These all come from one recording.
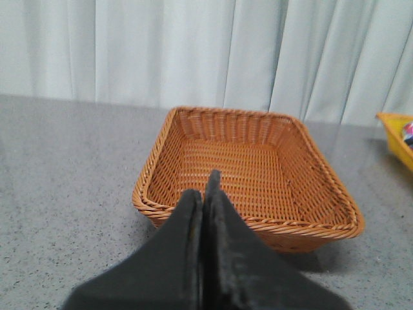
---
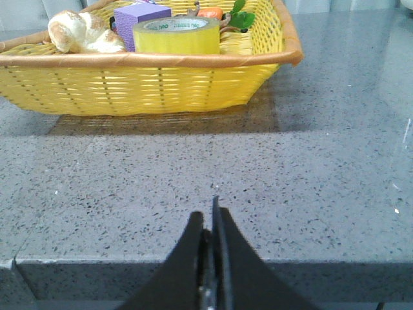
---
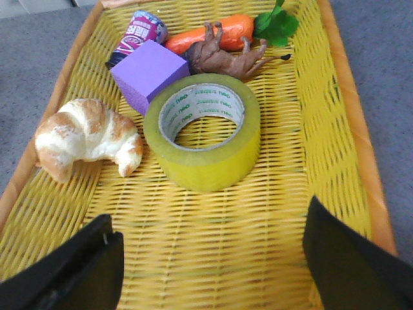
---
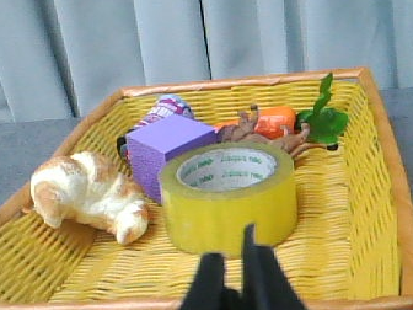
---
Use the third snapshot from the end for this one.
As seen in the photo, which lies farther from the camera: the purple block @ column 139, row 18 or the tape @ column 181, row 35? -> Between the purple block @ column 139, row 18 and the tape @ column 181, row 35, the more distant from the lens is the purple block.
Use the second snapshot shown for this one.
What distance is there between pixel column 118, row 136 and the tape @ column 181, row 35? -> The distance from pixel column 118, row 136 to the tape @ column 181, row 35 is 0.145 m.
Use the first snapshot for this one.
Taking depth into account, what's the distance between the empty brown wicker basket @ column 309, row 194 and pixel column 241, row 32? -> A string stretched from the empty brown wicker basket @ column 309, row 194 to pixel column 241, row 32 would measure 0.435 m.
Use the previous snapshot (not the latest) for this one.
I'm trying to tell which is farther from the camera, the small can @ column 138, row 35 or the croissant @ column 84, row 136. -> Given the small can @ column 138, row 35 and the croissant @ column 84, row 136, the farther one from the lens is the small can.
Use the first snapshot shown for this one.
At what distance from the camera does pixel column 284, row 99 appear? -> Looking through the camera, pixel column 284, row 99 is about 0.783 m away.
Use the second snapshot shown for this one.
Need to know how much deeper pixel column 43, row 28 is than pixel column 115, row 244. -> The distance from the camera to pixel column 43, row 28 exceeds that to pixel column 115, row 244 by 0.540 m.
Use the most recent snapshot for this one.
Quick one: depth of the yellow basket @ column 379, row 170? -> The yellow basket @ column 379, row 170 appears at a camera distance of 0.440 m.
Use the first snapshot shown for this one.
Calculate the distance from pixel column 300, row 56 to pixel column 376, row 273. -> The straight-line distance between pixel column 300, row 56 and pixel column 376, row 273 is 0.517 m.
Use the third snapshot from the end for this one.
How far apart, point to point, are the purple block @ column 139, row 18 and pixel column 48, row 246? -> The 3D distance between the purple block @ column 139, row 18 and pixel column 48, row 246 comes to 0.331 m.
